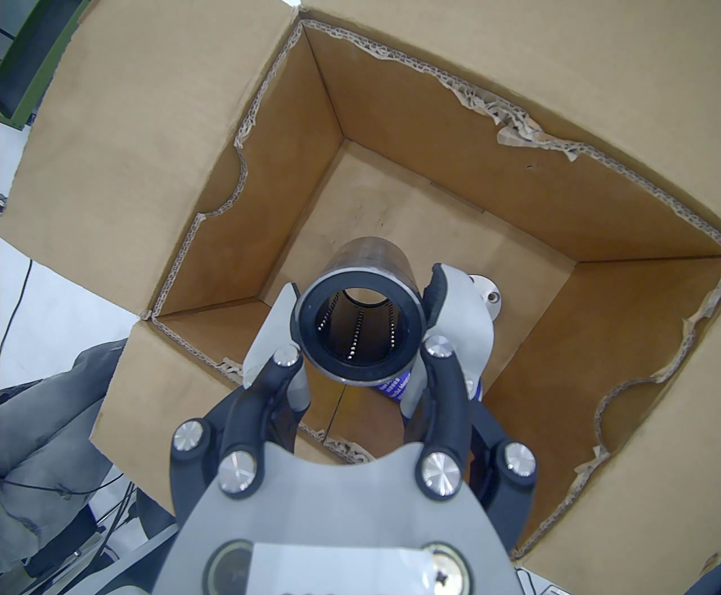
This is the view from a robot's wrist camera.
Q: does point (524, 222) sit further than 40 cm away from the lens
(yes/no)
A: No.
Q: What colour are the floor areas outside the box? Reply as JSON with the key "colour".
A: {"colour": "white"}
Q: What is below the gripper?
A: An open cardboard box
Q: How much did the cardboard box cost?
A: The photo doesn't show what the box cost, so I can't tell.
Q: Report the depth value at the open cardboard box located at (507, 168).
A: 19.1 cm.
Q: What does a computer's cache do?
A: It keeps frequently used data close at hand so it can be accessed faster.
